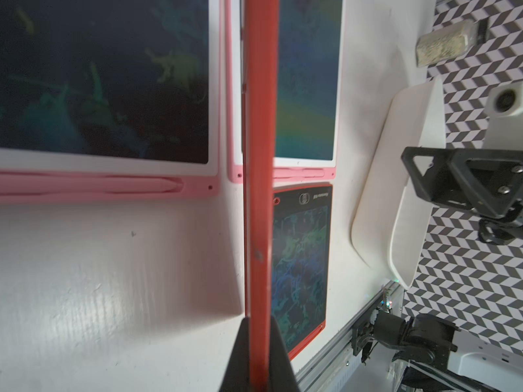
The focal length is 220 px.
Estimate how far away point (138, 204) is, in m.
0.15
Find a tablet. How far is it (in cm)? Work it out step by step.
Position in the image: (301, 236)
Edges: (294, 356), (303, 185)
Span in pixels = √((303 − 294)² + (356 − 185)²) = 171 px
Actual span ≈ 22.2 cm
Distance = focal length × actual span / span in pixels = 220 × 22.2 / 171 = 28.6 cm
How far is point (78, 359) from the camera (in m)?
0.14
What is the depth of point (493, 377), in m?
0.34
